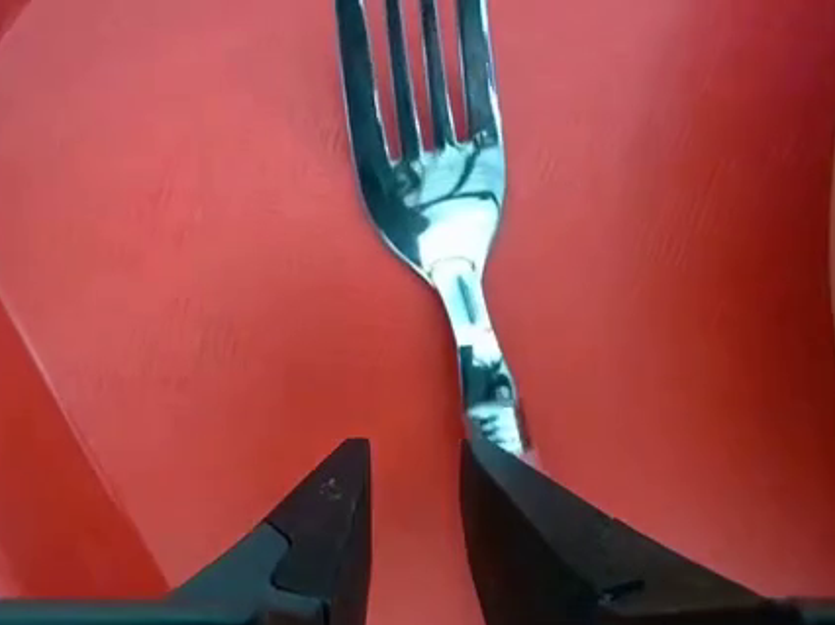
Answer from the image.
How far is the fork at column 430, row 159 from the fingertips, broken down into sideways, up-down and forward-back?
right 4 millimeters / up 50 millimeters / forward 26 millimeters
